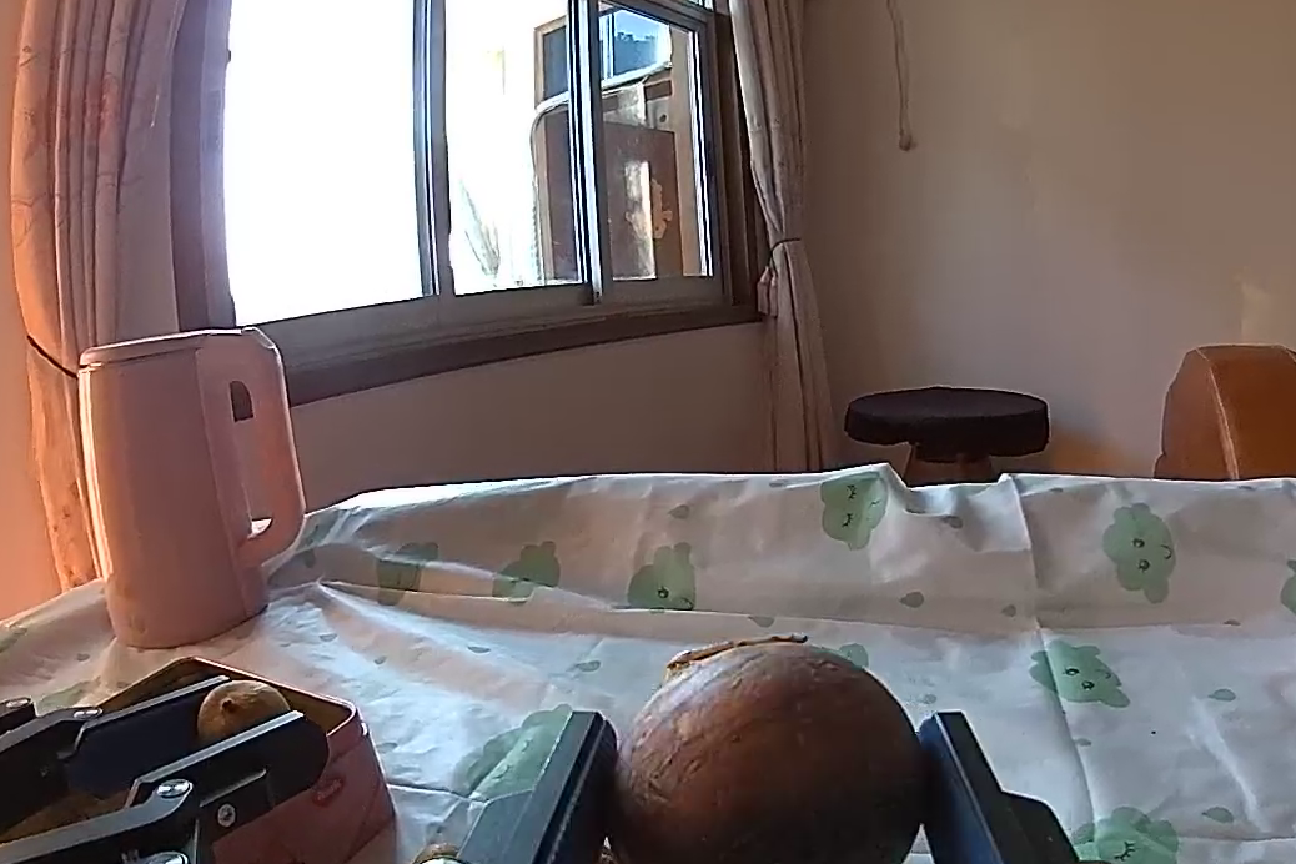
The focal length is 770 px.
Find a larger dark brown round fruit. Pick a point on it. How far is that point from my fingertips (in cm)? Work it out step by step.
Where the fingertips would meet: pixel (766, 743), depth: about 12.9 cm
Larger dark brown round fruit: pixel (768, 784), depth: about 9.6 cm
Ahead = object depth - fingertip depth = 9.6 - 12.9 = -3.3 cm
Right of the fingertips: about 0.0 cm
Down from the fingertips: about -0.4 cm
Total distance = sqrt(ahead^2 + right^2 + down^2) = sqrt((-3.3)^2 + 0.0^2 + (-0.4)^2) = 3.3 cm
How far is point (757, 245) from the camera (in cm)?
237.3
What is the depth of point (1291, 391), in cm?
113.0
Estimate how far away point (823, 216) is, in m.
2.555
